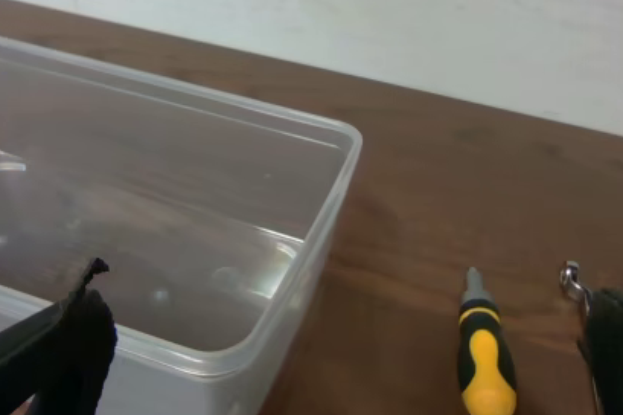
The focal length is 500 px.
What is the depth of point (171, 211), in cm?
36.6
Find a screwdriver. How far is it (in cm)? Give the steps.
Location: (486, 366)
Opposite edges: (458, 349), (504, 344)
Span in the image = √((504 - 458)² + (349 - 344)²) = 46 px
Real span ≈ 2.5 cm
Depth = focal length × real span / span in the image = 500 × 2.5 / 46 = 27.2 cm
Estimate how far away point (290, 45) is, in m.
0.636
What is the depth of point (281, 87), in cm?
57.4
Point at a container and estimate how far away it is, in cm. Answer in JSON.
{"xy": [52, 157], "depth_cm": 38.3}
